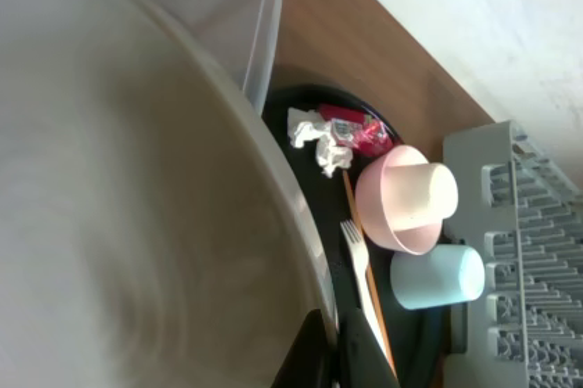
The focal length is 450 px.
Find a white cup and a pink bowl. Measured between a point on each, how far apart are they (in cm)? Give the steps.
White cup: at (419, 193), depth ~ 45.5 cm
Pink bowl: at (414, 241), depth ~ 48.8 cm
Offset across the image ~ 5.4 cm
Depth offset = 48.8 - 45.5 = 3.3 cm
Straight-line distance = sqrt(offset across the image**2 + depth offset**2) = sqrt(5.4**2 + 3.3**2) = 6.3 cm
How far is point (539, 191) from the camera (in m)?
0.738
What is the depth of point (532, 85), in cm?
76.6
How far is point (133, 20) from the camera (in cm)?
10.7
